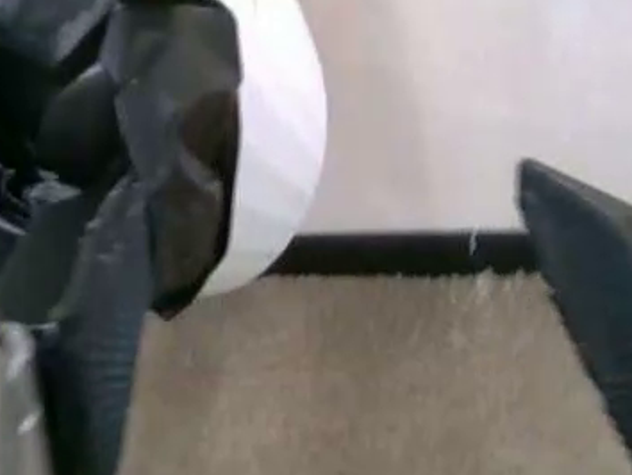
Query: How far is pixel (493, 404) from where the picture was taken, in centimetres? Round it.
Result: 62 centimetres
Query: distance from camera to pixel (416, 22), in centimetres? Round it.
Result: 52 centimetres
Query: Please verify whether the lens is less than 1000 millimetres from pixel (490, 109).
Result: yes
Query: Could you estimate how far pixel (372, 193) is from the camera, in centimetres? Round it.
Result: 66 centimetres
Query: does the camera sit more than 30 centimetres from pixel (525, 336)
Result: yes
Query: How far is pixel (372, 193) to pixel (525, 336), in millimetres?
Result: 198 millimetres
